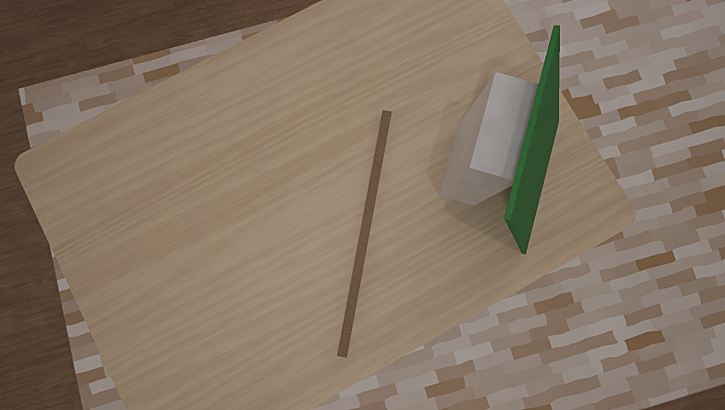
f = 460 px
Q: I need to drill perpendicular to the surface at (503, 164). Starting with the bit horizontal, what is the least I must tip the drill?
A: 90°
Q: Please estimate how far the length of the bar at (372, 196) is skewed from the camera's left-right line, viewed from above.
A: 80°
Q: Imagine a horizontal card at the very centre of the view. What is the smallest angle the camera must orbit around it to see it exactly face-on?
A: 7°
